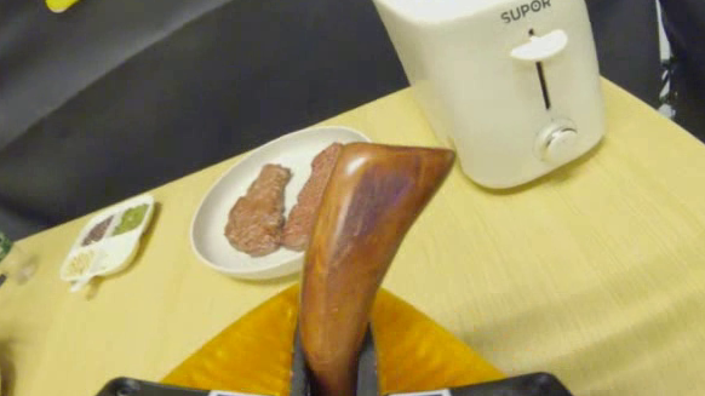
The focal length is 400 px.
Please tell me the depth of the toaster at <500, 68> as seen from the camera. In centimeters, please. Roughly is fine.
That's 20 centimeters.
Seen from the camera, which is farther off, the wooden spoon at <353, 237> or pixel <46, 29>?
Pixel <46, 29> is deeper.
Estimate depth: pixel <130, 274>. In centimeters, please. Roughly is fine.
That's 38 centimeters.
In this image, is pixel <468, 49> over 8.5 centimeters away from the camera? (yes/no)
Yes.
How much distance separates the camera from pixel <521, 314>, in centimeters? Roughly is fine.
That's 20 centimeters.
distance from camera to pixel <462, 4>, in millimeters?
Its depth is about 188 millimeters.
